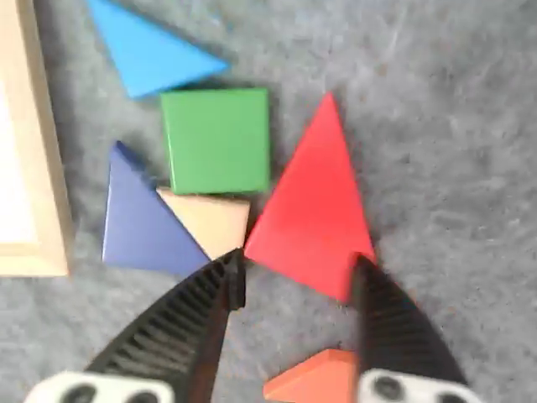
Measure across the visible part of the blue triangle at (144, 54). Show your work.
Actual size ≈ 2.2 cm
Edge pixels: (126, 89), (160, 27)
Apparent size = √((160 - 126)² + (89 - 27)²) = 71 px
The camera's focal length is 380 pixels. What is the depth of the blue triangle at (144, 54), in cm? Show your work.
Distance = focal length × actual size / apparent size = 380 × 2.2 / 71 = 11.8 cm
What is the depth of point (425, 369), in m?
0.079
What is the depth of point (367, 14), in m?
0.121
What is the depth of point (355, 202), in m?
0.134
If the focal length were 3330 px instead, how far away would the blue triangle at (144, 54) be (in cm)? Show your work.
Distance = focal length × actual size / apparent size = 3330 × 2.2 / 71 = 103.2 cm
